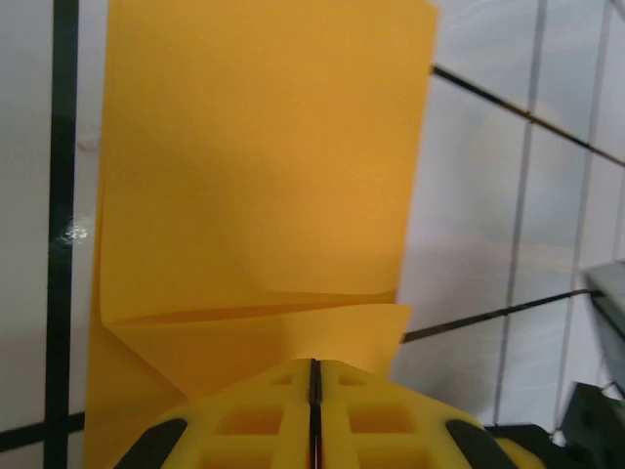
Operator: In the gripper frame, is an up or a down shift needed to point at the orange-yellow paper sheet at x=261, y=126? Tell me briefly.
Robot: You'd move up.
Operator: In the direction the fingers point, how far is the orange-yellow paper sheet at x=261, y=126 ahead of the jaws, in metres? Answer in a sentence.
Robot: In the gripper's forward direction, the gap from the tips to the orange-yellow paper sheet at x=261, y=126 measures 0.031 m.
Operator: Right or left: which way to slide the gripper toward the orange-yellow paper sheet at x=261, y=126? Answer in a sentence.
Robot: To center on the orange-yellow paper sheet at x=261, y=126, the arm must translate left.
